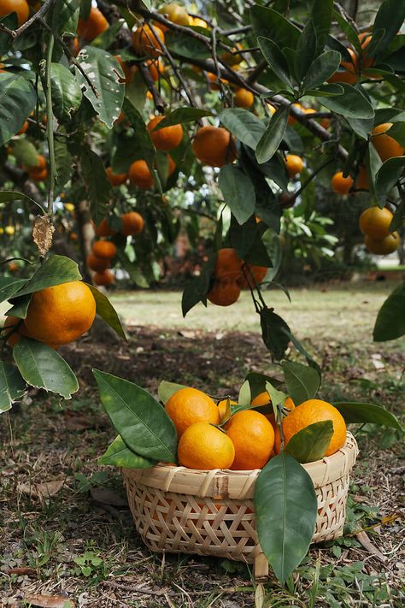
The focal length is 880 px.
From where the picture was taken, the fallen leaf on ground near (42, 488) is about 1.124 m away.
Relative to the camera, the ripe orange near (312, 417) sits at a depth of 0.947 m.
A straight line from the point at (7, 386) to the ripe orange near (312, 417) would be 0.337 m long.
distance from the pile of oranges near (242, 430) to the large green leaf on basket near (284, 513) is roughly 0.122 m
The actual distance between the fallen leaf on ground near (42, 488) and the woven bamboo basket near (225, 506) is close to 0.319 m.
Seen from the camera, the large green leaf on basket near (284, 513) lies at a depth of 0.849 m.
